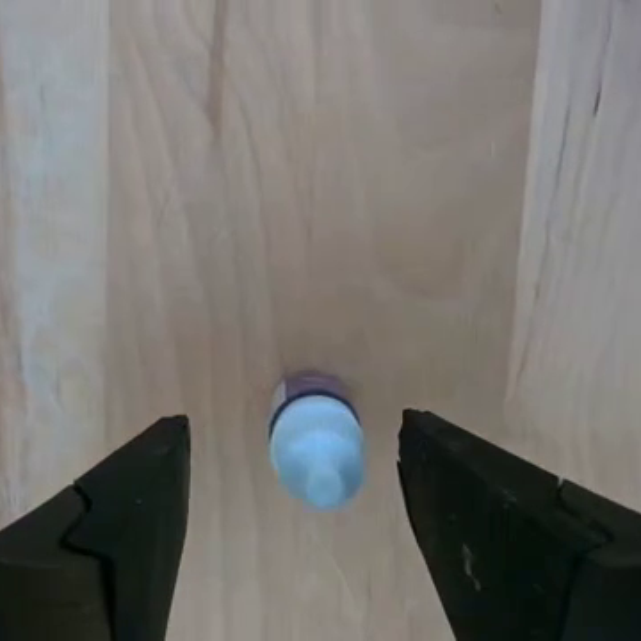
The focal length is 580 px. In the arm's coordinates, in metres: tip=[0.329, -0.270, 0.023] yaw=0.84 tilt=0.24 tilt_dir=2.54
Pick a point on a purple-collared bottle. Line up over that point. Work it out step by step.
Purple-collared bottle: at (316, 438)
Where the gripper would land: (288, 419)
Gap right in the picture ≈ 0.005 m
Gap up in the picture ≈ -0.003 m
Picture right, in the arm's axes = (cos(yaw), sin(yaw)) = (cos(0.84), sin(0.84)) = (0.667, 0.745)
Picture up, in the arm's axes = (-sin(yaw), cos(yaw)) = (-0.745, 0.667)
Move = gap right * picture right + gap up * picture up = 0.005 * (0.667, 0.745) + (-0.003) * (-0.745, 0.667) = (0.006, 0.002) m
New position = tip + move = (0.329, -0.270) + (0.006, 0.002) = (0.335, -0.268) m
Length of the move = sqrt(0.006^2 + 0.002^2) = 0.006 m
Lined up already (within 0.02 m)? 0.006 < 0.02, so yes
